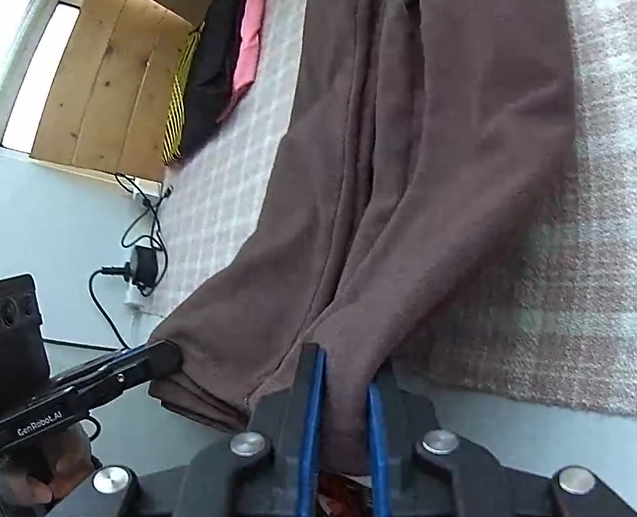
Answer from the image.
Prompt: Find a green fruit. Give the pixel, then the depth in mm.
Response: No green fruit in view

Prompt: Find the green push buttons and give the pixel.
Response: Not in this picture

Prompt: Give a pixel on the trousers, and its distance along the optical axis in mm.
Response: (452, 82), 183 mm

